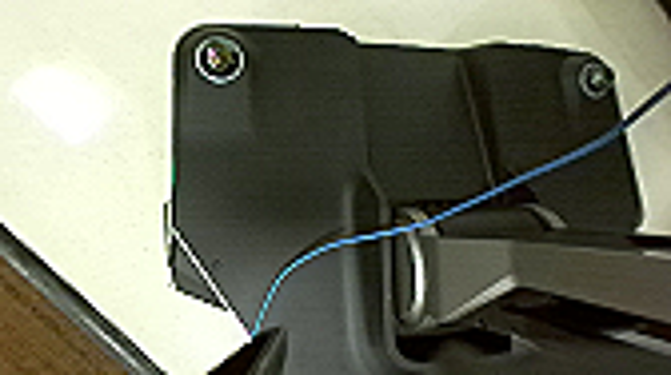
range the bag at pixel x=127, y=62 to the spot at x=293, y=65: no bag visible
true distance the spot at x=361, y=269 to the spot at x=433, y=293: 3.1 in
estimated depth of the brown wood-look strip: 23.4 in
depth to the spot at x=93, y=357: 23.8 in
